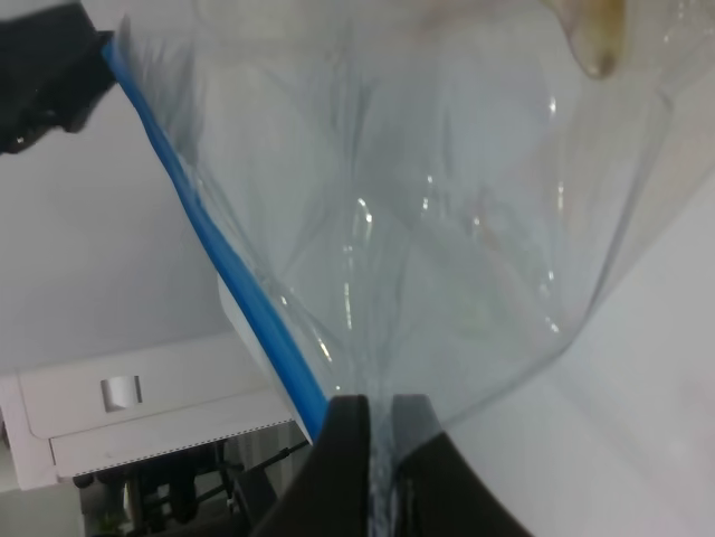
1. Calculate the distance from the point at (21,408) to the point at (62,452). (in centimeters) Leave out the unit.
11.9
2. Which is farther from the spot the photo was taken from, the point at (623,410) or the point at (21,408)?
point at (21,408)
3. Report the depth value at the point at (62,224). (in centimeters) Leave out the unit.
76.9
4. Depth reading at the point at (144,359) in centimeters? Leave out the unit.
104.5
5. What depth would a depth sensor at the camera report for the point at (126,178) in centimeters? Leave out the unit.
75.2
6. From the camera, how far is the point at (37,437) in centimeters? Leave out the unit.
109.6
